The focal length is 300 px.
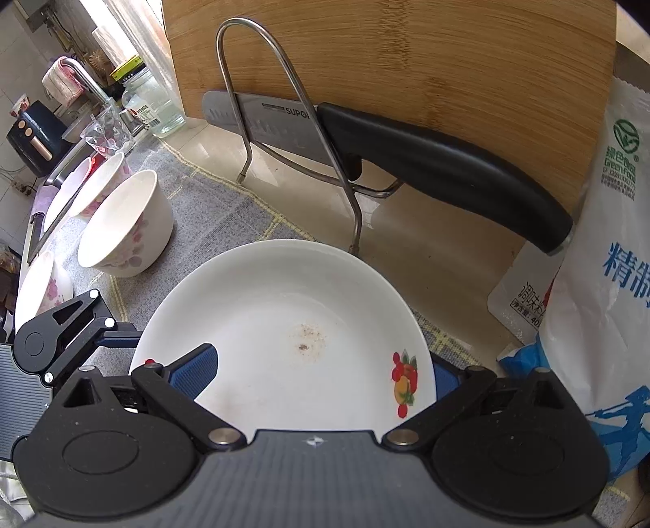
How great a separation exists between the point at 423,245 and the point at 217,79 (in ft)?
0.70

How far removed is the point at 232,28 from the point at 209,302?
0.636 ft

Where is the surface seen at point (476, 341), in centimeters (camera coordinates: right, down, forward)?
(8.9, 3.5, 14.5)

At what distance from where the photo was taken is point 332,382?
137 millimetres

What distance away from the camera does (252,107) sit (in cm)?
18.6

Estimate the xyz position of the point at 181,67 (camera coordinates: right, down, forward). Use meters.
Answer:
(-0.134, -0.214, 0.231)

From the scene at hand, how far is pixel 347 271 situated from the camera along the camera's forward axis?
14.4 centimetres

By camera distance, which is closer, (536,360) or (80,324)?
(536,360)

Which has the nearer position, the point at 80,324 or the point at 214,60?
the point at 80,324

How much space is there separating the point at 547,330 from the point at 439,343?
60 millimetres

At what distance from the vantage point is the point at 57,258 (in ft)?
1.19

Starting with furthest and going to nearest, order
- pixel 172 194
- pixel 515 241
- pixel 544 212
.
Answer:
pixel 172 194 > pixel 515 241 > pixel 544 212

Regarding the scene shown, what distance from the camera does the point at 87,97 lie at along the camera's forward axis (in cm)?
98.8

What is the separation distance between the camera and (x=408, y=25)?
0.09m

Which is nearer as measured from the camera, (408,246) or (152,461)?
(152,461)

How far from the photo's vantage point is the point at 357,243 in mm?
195

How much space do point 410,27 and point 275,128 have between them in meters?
0.12

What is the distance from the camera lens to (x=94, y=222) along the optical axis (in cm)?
25.2

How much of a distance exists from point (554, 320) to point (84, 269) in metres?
0.45

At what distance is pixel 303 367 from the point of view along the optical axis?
0.476ft

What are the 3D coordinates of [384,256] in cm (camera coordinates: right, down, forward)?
(4.5, -1.4, 18.8)

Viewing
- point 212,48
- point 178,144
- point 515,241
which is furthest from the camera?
point 178,144

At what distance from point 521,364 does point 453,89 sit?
130 mm
